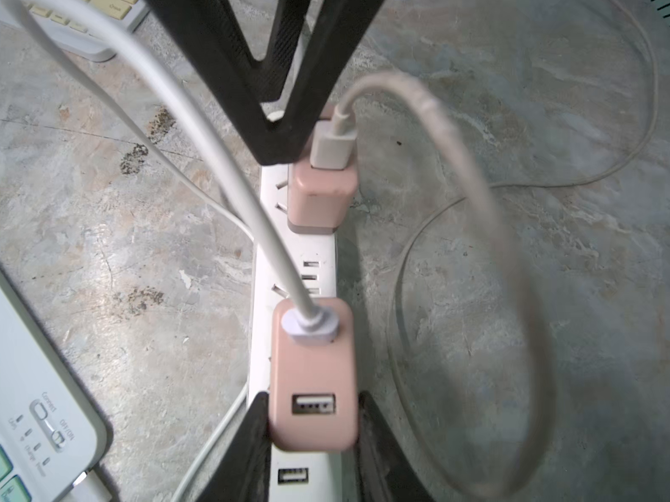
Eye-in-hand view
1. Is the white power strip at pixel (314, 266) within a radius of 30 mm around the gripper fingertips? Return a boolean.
False
